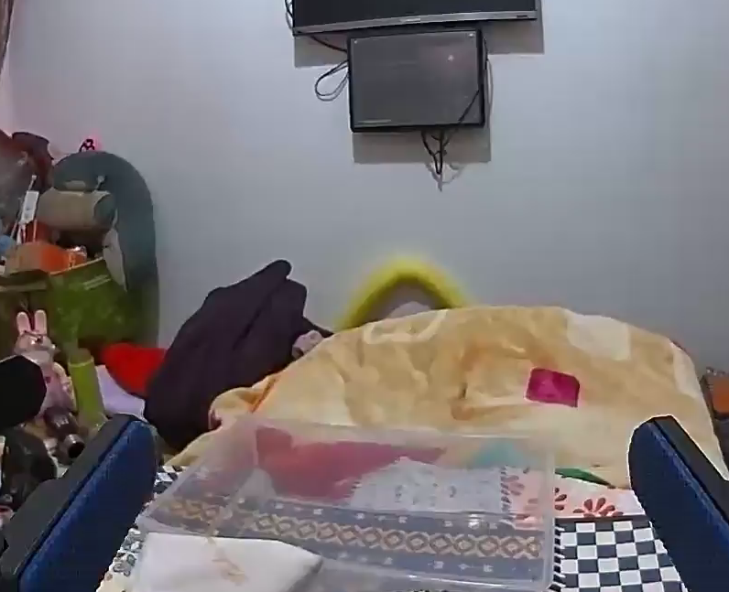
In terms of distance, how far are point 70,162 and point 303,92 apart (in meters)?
0.919

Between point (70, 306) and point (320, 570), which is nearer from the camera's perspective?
point (320, 570)

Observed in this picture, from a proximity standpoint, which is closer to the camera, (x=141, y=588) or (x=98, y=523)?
(x=98, y=523)

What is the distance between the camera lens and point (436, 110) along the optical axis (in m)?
1.530

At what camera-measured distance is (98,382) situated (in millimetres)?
1162

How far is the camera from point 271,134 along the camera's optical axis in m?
1.742

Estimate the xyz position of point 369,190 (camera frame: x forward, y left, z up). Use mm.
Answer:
(1717, -14, 322)

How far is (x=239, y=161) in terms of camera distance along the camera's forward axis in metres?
1.791

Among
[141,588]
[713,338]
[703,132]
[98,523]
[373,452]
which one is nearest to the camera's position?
[98,523]

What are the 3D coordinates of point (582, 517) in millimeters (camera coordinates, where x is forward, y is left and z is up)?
(404, -172, -179)

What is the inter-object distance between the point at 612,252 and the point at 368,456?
1.380 meters

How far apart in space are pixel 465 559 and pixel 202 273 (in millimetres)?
1694

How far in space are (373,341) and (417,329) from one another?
81 mm

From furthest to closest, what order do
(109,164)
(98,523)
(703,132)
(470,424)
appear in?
(109,164)
(703,132)
(470,424)
(98,523)

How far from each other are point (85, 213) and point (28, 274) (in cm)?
31.9

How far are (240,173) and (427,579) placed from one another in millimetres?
1681

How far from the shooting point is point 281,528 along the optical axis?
43.4 centimetres

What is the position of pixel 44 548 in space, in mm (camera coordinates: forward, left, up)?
(76, 53, -42)

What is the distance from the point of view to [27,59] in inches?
74.43

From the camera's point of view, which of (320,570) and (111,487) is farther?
(320,570)

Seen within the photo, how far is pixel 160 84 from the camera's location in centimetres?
178.5

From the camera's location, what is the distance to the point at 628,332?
929 millimetres

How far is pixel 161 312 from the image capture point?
200.9cm
